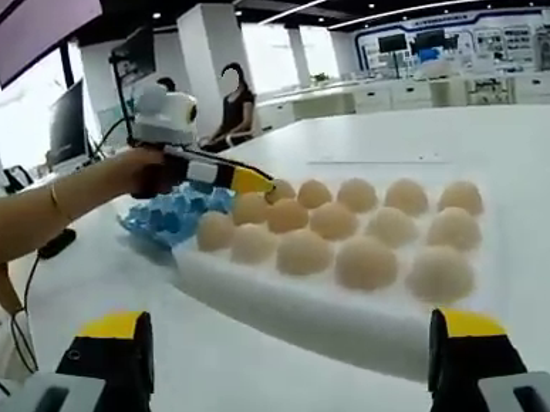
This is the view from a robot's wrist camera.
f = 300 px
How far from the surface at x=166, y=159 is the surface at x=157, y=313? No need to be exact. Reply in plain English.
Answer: About 17 centimeters.
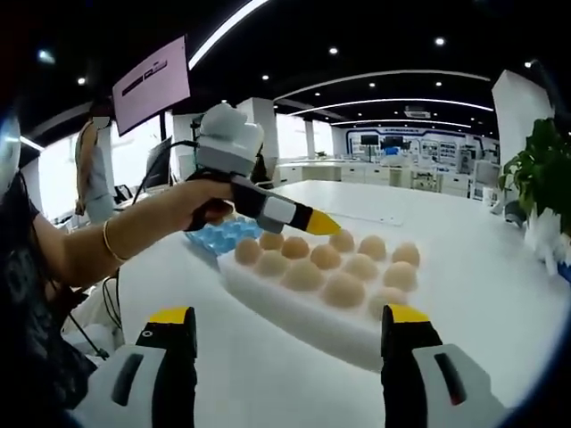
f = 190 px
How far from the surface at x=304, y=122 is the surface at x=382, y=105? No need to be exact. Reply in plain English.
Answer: About 263 centimeters.
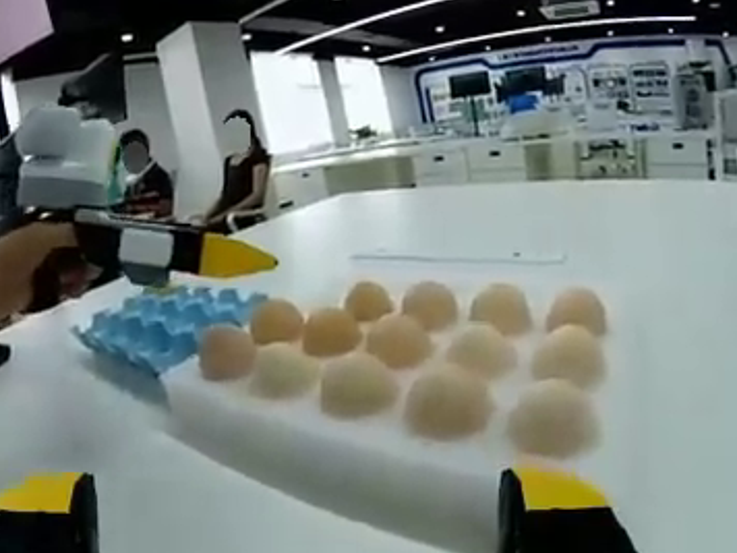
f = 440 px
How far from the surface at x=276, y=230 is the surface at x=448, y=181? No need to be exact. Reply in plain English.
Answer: About 215 centimeters.
